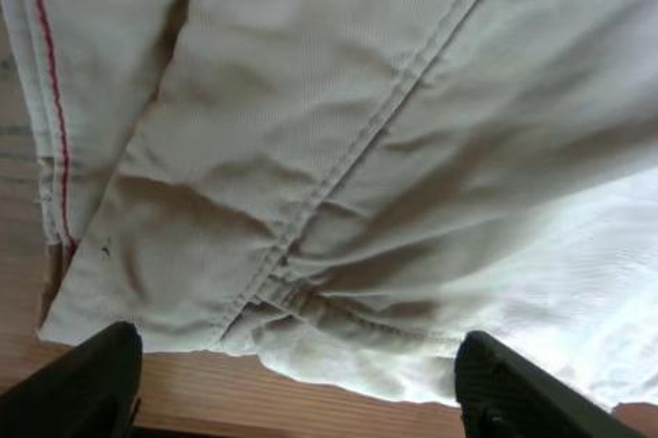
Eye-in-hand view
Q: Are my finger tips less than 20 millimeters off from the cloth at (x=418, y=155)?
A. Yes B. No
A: B
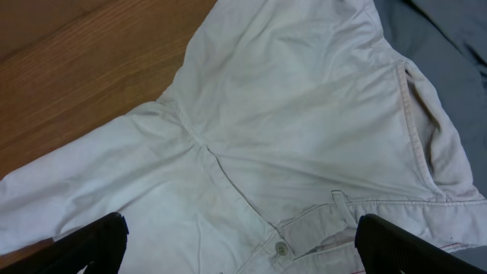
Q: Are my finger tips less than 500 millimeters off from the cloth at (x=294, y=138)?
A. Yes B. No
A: A
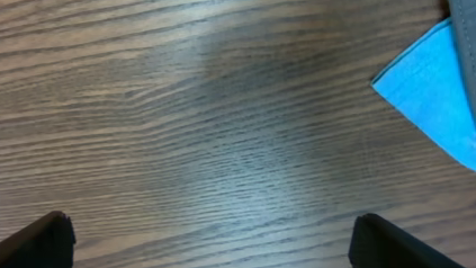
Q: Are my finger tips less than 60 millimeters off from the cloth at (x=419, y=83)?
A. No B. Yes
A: A
